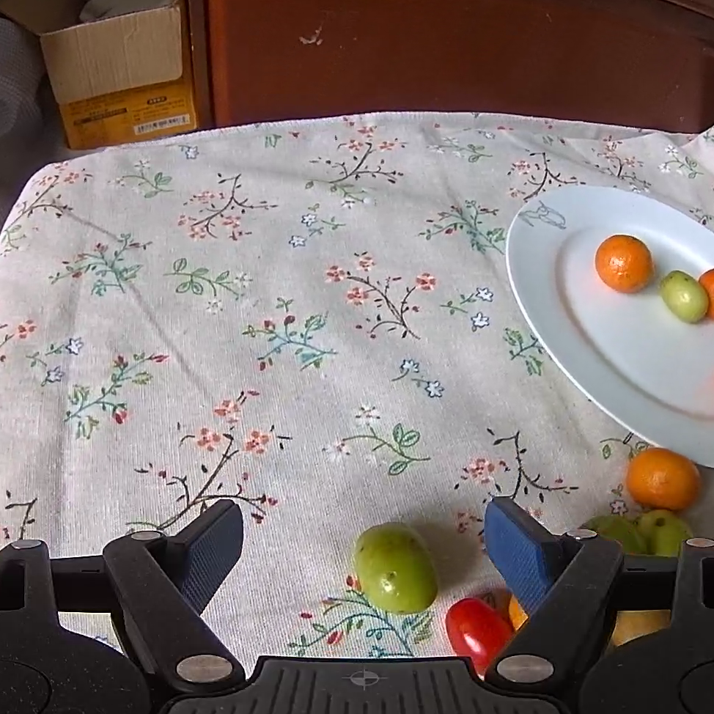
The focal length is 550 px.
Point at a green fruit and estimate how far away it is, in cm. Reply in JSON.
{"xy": [391, 557], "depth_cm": 17.3}
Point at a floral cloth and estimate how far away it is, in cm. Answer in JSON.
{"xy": [281, 319], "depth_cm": 25.4}
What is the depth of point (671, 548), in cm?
18.0
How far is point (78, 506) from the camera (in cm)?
19.0
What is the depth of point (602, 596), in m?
0.07
